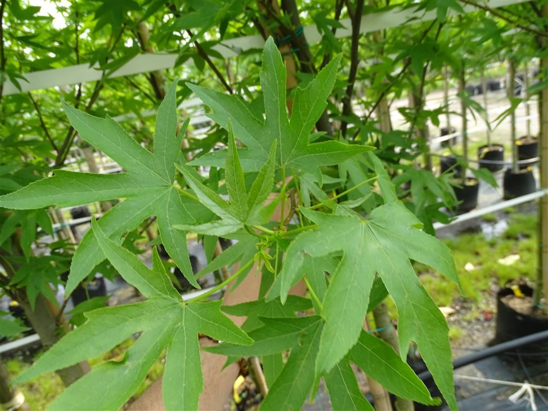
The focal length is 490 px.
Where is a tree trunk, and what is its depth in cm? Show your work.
Pixel: (50, 330)
Endpoints: (24, 288), (77, 378)
Size in pixels = √((77 - 24)² + (378 - 288)²) = 104 px
Physical size ≈ 24.8 cm
Distance from the camera = focal length × physical size / size in pixels = 490 × 24.8 / 104 = 116.8 cm
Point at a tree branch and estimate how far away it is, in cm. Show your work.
Pixel: (88, 106)
Endpoints: (55, 166), (124, 23)
Size in pixels = √((124 - 55)² + (166 - 23)²) = 159 px
Physical size ≈ 38.2 cm
Distance from the camera = focal length × physical size / size in pixels = 490 × 38.2 / 159 = 117.7 cm
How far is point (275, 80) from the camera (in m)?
0.772
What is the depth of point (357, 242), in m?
0.716
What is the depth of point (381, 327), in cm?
109.2
